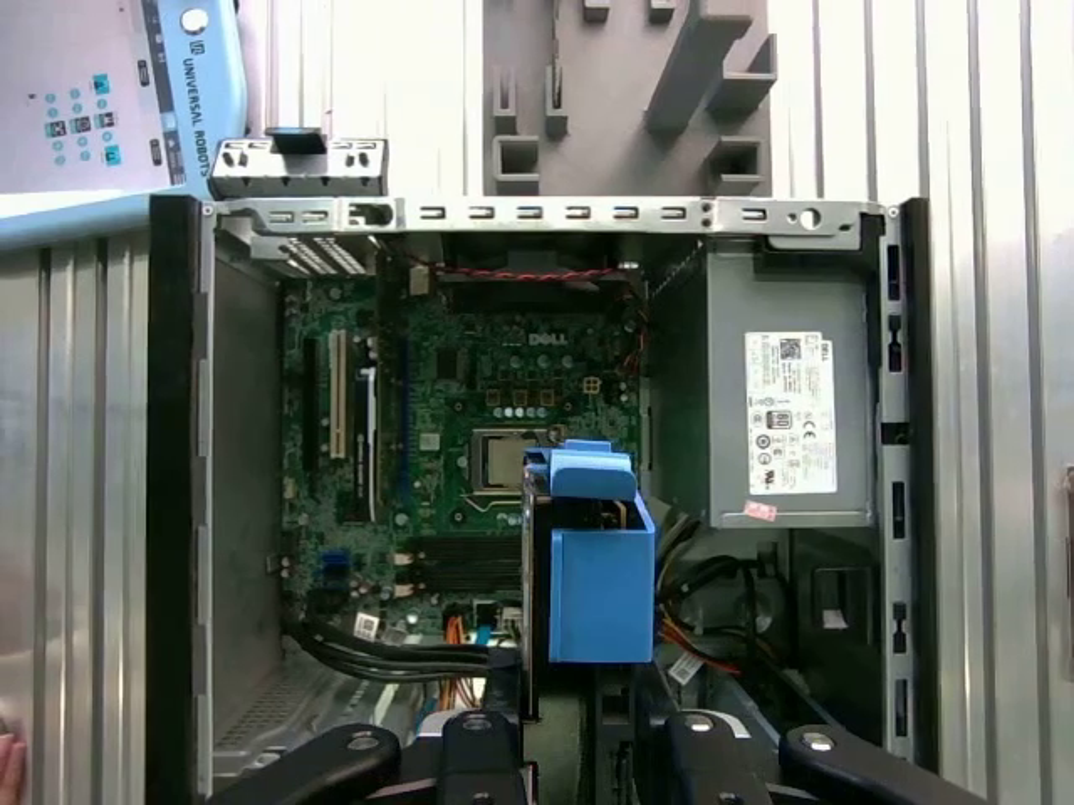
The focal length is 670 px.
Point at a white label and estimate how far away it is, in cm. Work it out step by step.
Pixel: (789, 403)
Edges: (789, 333), (793, 494)
Size in pixels = sqrt((793 - 789)**2 + (494 - 333)**2) = 161 px
Physical size ~ 7.7 cm
Distance = focal length * physical size / size in pixels = 670 * 7.7 / 161 = 32.0 cm
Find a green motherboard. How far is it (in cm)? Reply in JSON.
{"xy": [453, 421], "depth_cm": 45.2}
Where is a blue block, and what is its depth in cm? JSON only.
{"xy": [601, 579], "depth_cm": 12.2}
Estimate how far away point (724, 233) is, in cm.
30.7
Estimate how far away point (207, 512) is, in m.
0.298
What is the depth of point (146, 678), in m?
0.289
